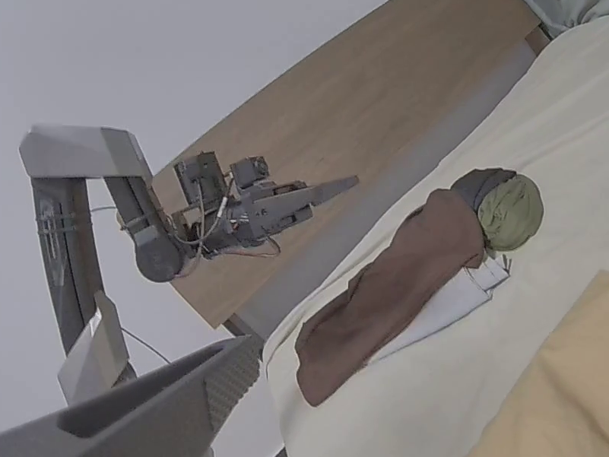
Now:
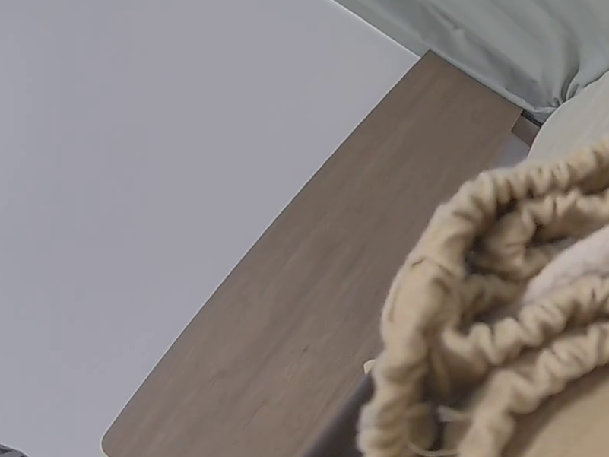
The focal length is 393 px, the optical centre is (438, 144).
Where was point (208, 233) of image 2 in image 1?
[255, 47]
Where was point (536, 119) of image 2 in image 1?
[549, 33]
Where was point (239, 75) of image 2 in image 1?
out of view
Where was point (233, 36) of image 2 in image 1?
out of view
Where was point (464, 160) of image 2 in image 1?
[483, 46]
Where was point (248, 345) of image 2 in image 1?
[273, 146]
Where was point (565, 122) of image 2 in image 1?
[575, 39]
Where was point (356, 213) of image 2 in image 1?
[387, 61]
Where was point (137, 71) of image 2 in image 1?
out of view
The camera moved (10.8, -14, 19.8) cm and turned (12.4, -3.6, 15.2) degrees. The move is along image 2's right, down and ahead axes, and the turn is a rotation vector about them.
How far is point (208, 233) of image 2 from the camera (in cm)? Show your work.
In image 1: (255, 47)
Lens distortion: too large to triangulate
Depth by eye ~ 92.6 cm
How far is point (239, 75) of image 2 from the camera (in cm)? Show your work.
In image 1: out of view, so can't triangulate
Depth by eye ~ 115.3 cm
